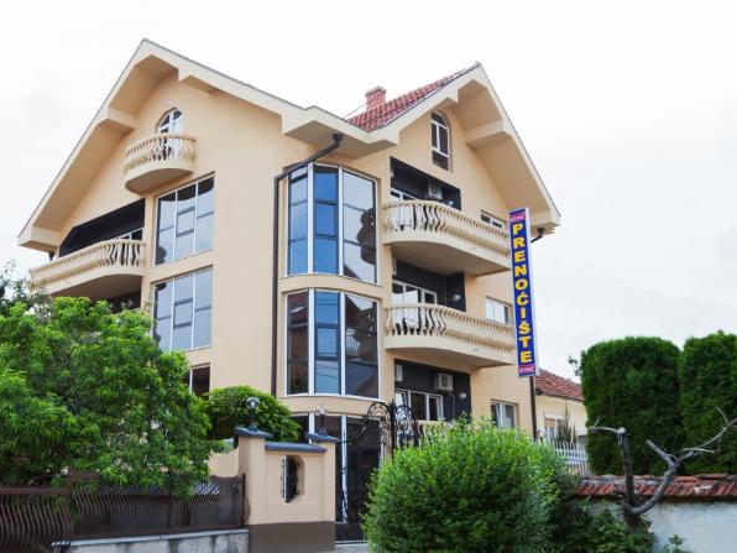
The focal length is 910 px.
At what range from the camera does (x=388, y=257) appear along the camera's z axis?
22544mm

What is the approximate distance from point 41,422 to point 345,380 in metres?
9.23

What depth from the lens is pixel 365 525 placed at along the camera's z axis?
12041mm

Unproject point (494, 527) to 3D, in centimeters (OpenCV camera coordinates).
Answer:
(145, 292, 1072)

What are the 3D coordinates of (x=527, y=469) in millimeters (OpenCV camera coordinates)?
(1891, 2306, 11055)

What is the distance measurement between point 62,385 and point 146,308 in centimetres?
477

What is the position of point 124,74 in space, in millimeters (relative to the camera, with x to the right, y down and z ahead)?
(-6881, -5689, 25197)

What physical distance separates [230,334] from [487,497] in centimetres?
1166

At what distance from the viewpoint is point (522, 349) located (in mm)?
23388

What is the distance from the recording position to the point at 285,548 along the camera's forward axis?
609 inches

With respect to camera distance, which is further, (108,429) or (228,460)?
(228,460)

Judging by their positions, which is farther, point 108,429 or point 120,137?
point 120,137

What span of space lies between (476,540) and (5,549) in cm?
572

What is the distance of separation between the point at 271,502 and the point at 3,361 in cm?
502

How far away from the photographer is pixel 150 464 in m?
13.1

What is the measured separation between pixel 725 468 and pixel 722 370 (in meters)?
1.26

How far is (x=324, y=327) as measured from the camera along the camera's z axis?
68.0 feet

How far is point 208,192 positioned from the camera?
23543 millimetres

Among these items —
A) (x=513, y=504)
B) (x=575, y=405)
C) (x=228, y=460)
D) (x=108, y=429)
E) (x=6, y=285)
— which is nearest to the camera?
(x=513, y=504)

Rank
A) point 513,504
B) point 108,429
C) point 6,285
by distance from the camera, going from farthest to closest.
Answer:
point 6,285
point 108,429
point 513,504

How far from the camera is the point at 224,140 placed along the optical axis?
23.4m

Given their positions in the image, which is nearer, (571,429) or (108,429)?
(108,429)

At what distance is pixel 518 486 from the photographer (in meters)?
11.0
